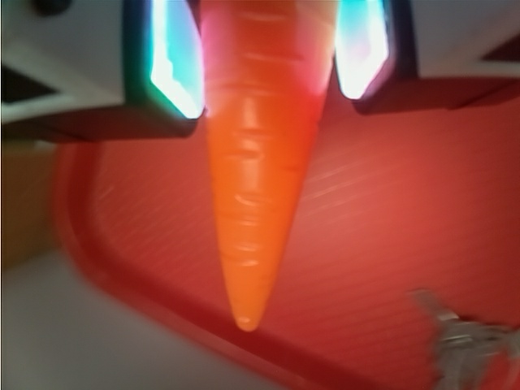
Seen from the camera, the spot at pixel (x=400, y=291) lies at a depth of 15 centimeters.
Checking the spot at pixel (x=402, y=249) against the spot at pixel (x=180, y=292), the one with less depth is the spot at pixel (x=402, y=249).
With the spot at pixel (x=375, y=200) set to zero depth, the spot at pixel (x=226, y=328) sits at 2 centimeters.
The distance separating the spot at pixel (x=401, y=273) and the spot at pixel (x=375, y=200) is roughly 4 centimeters.
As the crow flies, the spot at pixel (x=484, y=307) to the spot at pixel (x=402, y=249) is 6 centimeters.
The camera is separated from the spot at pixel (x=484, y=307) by 14 centimeters.
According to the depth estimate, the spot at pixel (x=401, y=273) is 14 centimeters from the camera.
